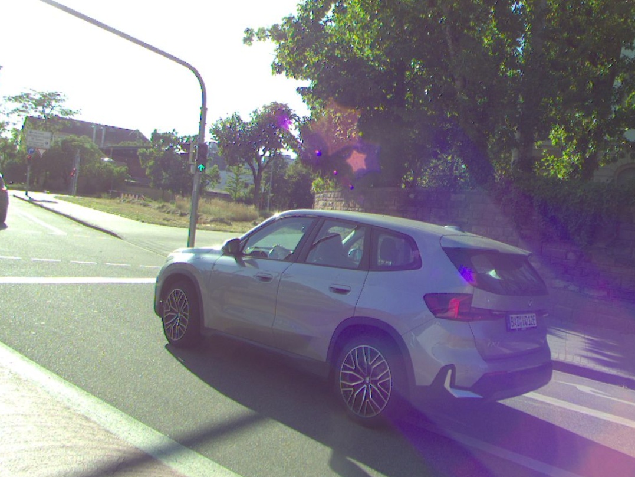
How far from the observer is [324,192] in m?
22.2

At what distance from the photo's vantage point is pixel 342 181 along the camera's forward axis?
59.5 ft

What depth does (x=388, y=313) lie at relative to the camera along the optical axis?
14.4 feet

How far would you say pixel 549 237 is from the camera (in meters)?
11.1

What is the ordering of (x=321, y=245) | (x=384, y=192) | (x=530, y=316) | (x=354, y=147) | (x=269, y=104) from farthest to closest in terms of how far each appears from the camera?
(x=269, y=104), (x=354, y=147), (x=384, y=192), (x=321, y=245), (x=530, y=316)

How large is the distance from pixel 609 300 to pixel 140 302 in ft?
26.3

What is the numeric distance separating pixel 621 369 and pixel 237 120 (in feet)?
177

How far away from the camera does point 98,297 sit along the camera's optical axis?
8969 mm

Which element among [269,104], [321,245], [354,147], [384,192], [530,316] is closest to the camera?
[530,316]

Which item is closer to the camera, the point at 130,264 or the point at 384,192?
the point at 130,264

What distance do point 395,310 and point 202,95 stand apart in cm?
1455

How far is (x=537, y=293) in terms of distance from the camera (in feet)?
14.0

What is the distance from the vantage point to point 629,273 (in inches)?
389

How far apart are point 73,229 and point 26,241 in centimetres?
695

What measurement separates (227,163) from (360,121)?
138 ft

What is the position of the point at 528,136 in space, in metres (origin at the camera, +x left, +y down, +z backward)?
(-4.72, -2.20, -12.50)

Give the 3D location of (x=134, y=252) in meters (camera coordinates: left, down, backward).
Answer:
(4.98, 0.37, -16.73)

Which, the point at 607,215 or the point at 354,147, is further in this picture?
the point at 354,147

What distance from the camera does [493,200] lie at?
40.5 feet

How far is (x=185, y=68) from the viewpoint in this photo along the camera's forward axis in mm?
16985

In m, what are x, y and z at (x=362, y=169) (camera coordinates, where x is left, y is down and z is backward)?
(-1.35, -1.96, -17.03)

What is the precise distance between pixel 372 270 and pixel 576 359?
466 cm
